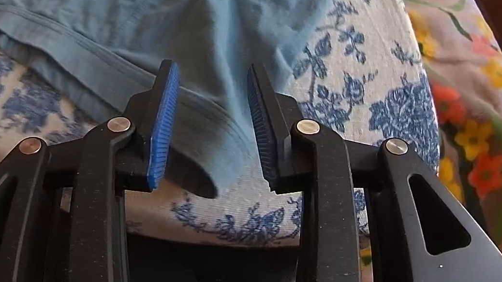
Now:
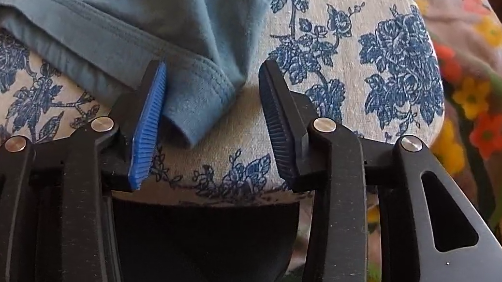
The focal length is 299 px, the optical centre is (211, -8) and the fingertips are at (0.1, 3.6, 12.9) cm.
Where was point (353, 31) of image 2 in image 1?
[365, 99]
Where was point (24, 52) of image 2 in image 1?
[55, 96]
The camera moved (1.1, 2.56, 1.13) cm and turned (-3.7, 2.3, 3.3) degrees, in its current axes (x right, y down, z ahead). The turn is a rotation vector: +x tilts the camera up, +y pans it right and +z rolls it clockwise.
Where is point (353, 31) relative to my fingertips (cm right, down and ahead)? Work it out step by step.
Same point in image 1: (365, 99)
Lens distortion: too large to triangulate
Depth ≈ 13.9 cm
Right of the camera ≈ 7.2 cm
Down from the camera ≈ 2.0 cm
Offset = (right, down, depth) - fingertips = (7.2, 2.0, 13.9) - (0.1, 3.6, 12.9) = (7.1, -1.6, 1.0) cm
Between the fingers? no
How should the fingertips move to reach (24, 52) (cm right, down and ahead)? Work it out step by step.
Same point in image 1: (55, 96)
Lens distortion: too large to triangulate
Depth ≈ 15.6 cm
Right of the camera ≈ -11.5 cm
Down from the camera ≈ 3.7 cm
Offset = (right, down, depth) - fingertips = (-11.5, 3.7, 15.6) - (0.1, 3.6, 12.9) = (-11.6, 0.1, 2.7) cm
Between the fingers? no
